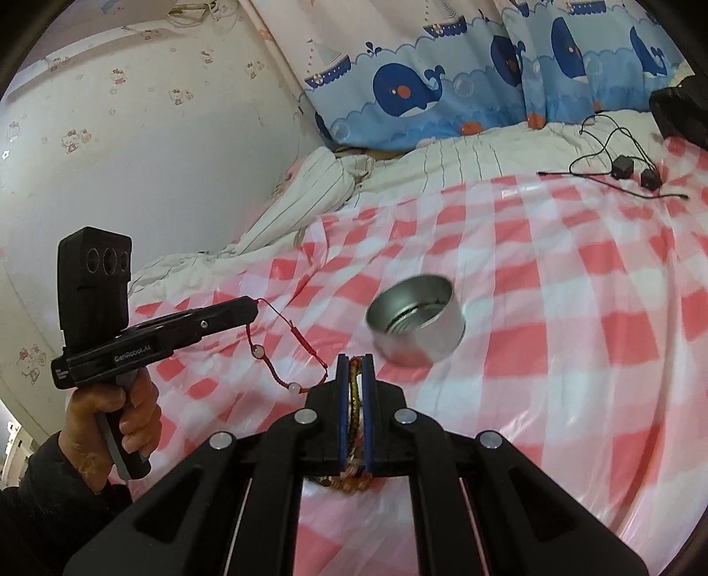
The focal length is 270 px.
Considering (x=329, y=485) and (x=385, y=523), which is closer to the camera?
(x=385, y=523)

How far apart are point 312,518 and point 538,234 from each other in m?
0.42

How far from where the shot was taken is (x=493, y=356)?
0.21m

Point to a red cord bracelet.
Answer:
(283, 336)

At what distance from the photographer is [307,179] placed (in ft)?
2.69

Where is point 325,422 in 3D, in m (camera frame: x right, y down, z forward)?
(-0.009, 0.039, 0.078)

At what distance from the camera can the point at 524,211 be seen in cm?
36.3

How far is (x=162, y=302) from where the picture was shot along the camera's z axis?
1.653 ft

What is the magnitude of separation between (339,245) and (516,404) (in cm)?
50.1

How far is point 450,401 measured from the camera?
20.5 cm

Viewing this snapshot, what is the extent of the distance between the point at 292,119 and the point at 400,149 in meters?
0.55

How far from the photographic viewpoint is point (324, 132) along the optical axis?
1.01 meters

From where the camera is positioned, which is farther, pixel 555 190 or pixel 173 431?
pixel 555 190

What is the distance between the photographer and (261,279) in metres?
0.56

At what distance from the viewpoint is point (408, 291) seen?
322 millimetres

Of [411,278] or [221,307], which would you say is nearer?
[221,307]

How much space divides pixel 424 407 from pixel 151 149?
1.19 meters

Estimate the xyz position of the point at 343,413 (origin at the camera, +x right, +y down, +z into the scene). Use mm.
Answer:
(-4, 37, 82)
